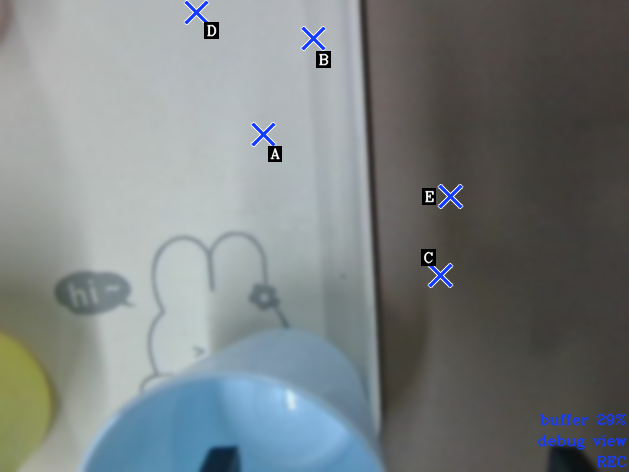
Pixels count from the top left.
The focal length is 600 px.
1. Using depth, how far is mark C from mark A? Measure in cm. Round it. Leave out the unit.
8
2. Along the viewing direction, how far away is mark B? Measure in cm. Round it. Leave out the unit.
20
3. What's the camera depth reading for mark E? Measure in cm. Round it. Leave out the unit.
21
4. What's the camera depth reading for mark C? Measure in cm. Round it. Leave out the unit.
21
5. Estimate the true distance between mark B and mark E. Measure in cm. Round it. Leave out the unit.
7
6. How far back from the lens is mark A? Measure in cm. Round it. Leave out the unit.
21
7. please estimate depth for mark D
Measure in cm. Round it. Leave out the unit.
21
